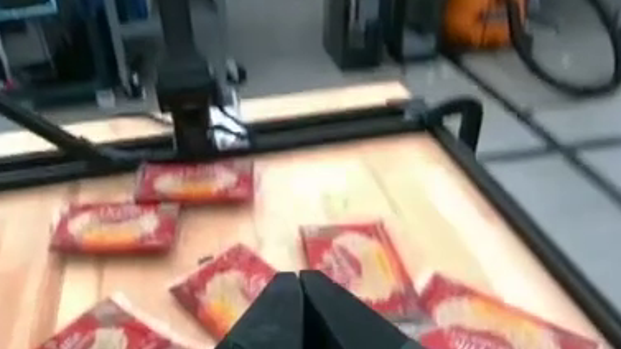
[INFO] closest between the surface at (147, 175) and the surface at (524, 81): the surface at (147, 175)
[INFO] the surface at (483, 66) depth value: 10.3 ft
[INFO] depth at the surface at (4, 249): 2.0 ft
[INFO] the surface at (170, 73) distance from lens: 2.3 ft
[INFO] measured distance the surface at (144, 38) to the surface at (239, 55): 1.9 ft
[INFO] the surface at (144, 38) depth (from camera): 10.2 ft
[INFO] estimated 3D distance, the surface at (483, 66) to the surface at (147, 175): 9.0 ft
